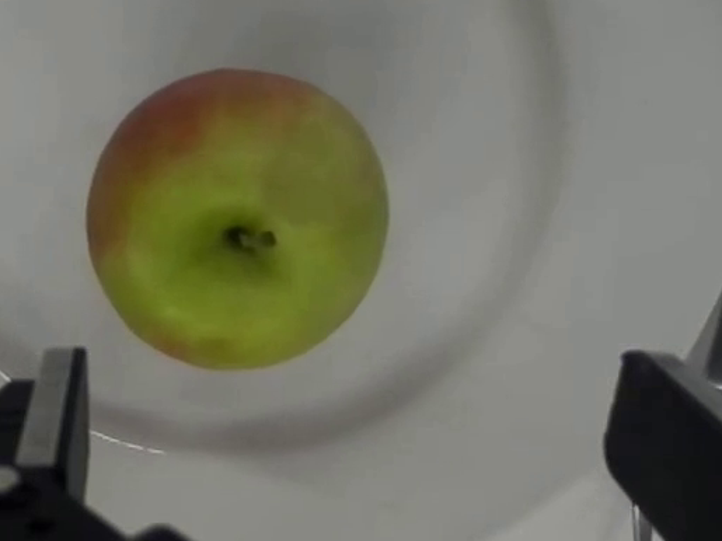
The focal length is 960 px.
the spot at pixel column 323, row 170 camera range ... 0.198 m
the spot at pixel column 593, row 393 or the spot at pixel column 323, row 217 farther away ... the spot at pixel column 593, row 393
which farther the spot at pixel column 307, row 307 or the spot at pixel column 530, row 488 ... the spot at pixel column 530, row 488
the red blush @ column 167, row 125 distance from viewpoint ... 0.195 m
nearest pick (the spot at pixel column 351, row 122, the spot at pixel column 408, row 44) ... the spot at pixel column 351, row 122
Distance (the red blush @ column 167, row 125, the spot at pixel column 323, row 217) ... 0.037 m
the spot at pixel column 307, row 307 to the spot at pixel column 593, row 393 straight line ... 0.103 m
